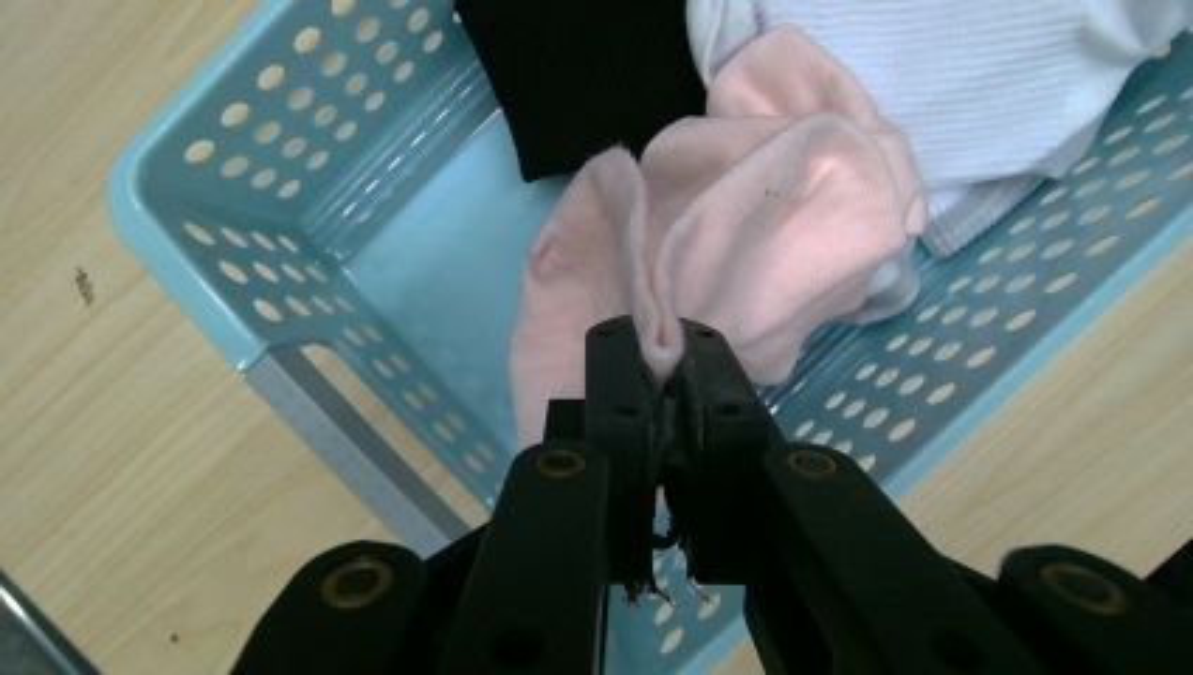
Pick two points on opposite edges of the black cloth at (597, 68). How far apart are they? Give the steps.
Physical size ≈ 6.9 cm
Edges: (492, 91), (687, 49)
Apparent size = sqrt((687 - 492)^2 + (91 - 49)^2) = 199 px
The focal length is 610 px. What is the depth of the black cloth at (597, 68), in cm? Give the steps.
Depth = focal length * physical size / apparent size = 610 * 6.9 / 199 = 21.2 cm
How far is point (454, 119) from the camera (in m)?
0.239
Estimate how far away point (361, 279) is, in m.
0.244
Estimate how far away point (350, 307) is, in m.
0.226
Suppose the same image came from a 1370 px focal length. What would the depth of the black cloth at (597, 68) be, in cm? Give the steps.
Depth = focal length * physical size / apparent size = 1370 * 6.9 / 199 = 47.5 cm
